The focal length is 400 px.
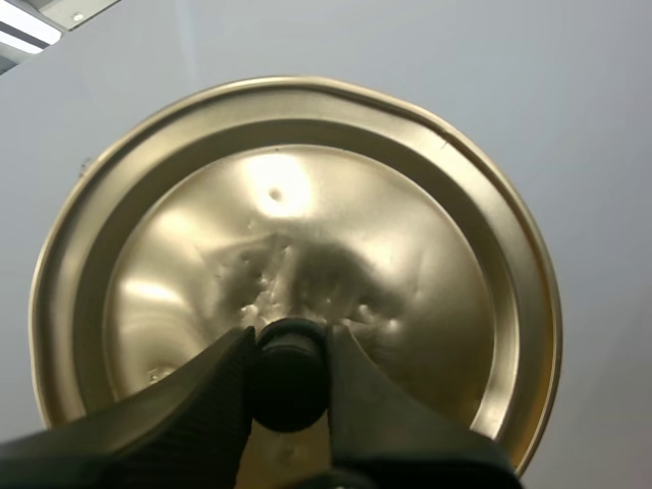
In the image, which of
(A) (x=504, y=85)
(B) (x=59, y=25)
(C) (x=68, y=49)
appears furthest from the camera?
(B) (x=59, y=25)

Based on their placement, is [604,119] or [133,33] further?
[604,119]

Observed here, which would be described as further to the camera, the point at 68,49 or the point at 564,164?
the point at 564,164

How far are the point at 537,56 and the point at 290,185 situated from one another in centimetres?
29.3

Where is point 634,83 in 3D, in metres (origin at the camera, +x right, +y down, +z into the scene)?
(0.274, -0.141, 0.355)

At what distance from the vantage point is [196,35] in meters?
0.295

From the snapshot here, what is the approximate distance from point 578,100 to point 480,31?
0.111m

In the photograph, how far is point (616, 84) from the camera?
35.3 centimetres

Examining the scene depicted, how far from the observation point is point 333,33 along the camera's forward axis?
310 millimetres

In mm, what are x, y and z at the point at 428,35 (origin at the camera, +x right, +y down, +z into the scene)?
(79, -165, 320)

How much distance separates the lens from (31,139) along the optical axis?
0.293 metres

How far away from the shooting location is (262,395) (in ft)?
0.341

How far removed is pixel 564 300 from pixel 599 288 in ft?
0.130

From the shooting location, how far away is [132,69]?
0.292 metres

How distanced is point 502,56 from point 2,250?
433 millimetres

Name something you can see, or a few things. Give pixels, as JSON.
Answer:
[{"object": "lid", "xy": [296, 235]}]

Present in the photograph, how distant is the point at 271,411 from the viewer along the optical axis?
10.4 centimetres

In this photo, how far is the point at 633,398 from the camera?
0.450 metres
